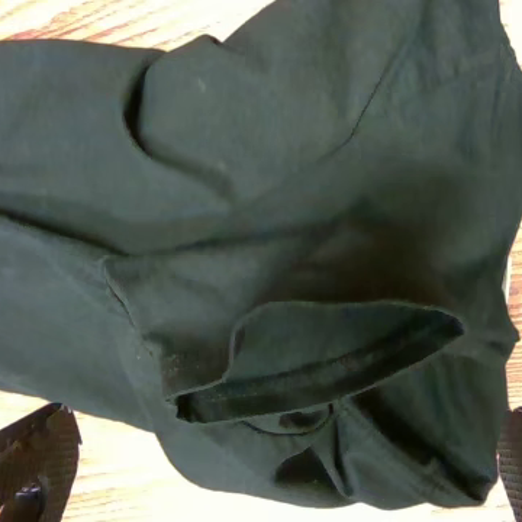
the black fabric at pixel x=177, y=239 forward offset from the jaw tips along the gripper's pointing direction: 7 inches
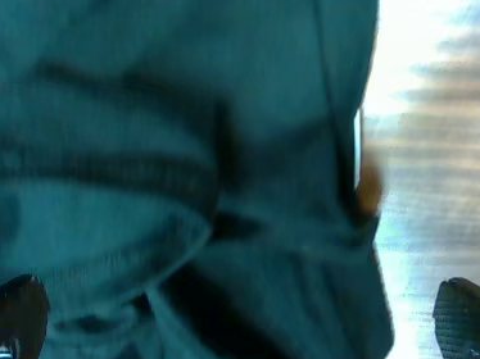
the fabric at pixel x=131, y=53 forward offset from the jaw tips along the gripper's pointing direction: 3 inches
